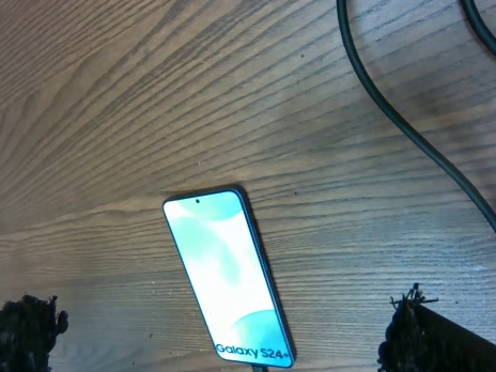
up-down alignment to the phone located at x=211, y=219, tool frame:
59 mm down
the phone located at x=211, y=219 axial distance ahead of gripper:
159 mm
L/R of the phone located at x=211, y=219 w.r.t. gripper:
left
